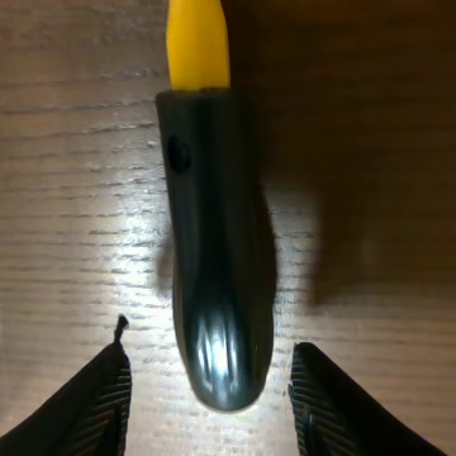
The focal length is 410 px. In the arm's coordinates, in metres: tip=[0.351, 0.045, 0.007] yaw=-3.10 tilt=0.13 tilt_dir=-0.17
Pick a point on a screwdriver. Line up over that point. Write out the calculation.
Screwdriver: pixel (226, 267)
Spot straight below the gripper: (208, 377)
Gap right in the image ≈ 0.003 m
Gap up in the image ≈ 0.030 m
Image right, in the arm's axes = (cos(yaw), sin(yaw)) = (cos(-3.10), sin(-3.10)) = (-0.999, -0.042)
Image up, in the arm's axes = (-sin(yaw), cos(yaw)) = (0.042, -0.999)
Move = gap right · image right + gap up · image up = 0.003 · (-0.999, -0.042) + 0.030 · (0.042, -0.999) = (-0.002, -0.030) m
Goal = tip + move = (0.351, 0.045) + (-0.002, -0.030) = (0.349, 0.015) m
Distance to move = √((-0.002)² + (-0.030)²) = 0.030 m
Lined up before the move (within 0.02 m)? 0.030 ≥ 0.02, so no
